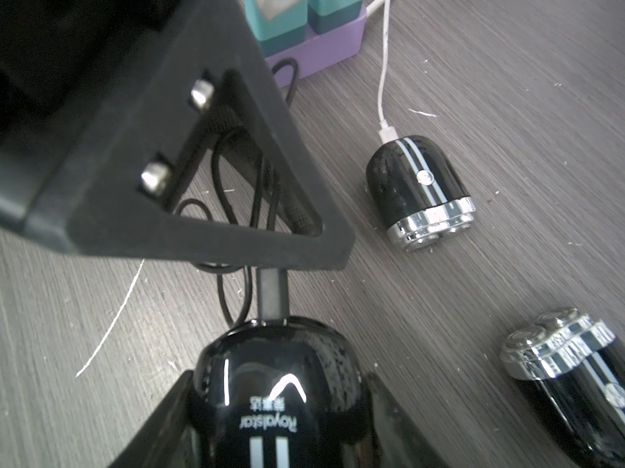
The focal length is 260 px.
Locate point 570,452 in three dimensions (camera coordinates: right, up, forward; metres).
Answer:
(0.126, -0.100, 0.138)

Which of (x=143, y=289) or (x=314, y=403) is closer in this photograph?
(x=314, y=403)

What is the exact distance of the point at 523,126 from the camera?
229 millimetres

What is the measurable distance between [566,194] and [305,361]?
0.795ft

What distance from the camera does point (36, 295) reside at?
0.167 meters

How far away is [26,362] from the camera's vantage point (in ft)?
0.506

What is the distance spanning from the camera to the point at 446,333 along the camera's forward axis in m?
0.174

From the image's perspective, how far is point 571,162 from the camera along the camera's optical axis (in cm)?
21.9

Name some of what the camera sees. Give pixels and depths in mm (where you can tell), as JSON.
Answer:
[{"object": "electric shaver", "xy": [279, 365], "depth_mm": 70}, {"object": "black plug", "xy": [272, 297], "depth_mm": 81}, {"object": "white cable", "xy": [388, 135]}]

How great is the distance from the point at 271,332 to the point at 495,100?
26.8 centimetres

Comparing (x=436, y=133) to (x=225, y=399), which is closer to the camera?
(x=225, y=399)

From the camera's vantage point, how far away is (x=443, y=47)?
255 millimetres

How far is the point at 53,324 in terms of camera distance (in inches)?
6.38

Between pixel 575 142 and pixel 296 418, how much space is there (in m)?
0.287

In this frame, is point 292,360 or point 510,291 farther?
point 510,291

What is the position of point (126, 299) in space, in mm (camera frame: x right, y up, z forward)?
(-128, -42, 170)

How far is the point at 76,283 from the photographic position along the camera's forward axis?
0.172 meters
